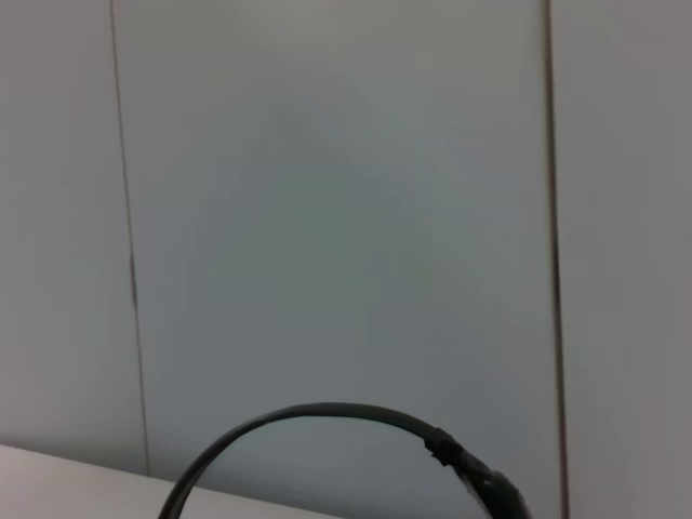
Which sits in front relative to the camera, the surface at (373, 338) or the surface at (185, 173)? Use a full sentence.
In this photo, of the surface at (373, 338) and the surface at (185, 173), the one closer to the camera is the surface at (373, 338).

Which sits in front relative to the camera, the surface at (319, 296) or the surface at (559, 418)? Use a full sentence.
In this photo, of the surface at (319, 296) and the surface at (559, 418), the one closer to the camera is the surface at (559, 418).

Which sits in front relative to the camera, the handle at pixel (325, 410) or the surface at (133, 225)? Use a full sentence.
In this photo, of the handle at pixel (325, 410) and the surface at (133, 225), the one closer to the camera is the handle at pixel (325, 410).

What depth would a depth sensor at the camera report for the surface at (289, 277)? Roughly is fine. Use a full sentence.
Along the camera's viewing axis, the surface at (289, 277) is 52cm out.

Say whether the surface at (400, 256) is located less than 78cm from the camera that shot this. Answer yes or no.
yes

